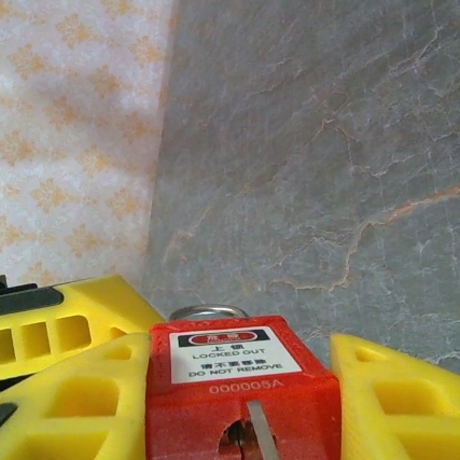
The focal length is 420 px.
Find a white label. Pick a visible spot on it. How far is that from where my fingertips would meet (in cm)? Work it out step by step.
Where the fingertips would meet: at (250, 356), depth ≈ 9.3 cm
White label: at (248, 351), depth ≈ 8.8 cm
Forward = object depth - fingertip depth = 8.8 - 9.3 = -0.5 cm
Right of the fingertips ≈ 0.0 cm
Down from the fingertips ≈ -0.3 cm
Straight-line distance = sqrt(forward^2 + right^2 + down^2) = sqrt((-0.5)^2 + 0.0^2 + (-0.3)^2) = 0.6 cm
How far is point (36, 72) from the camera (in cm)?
69.1
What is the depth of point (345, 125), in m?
0.307
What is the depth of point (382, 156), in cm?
27.1
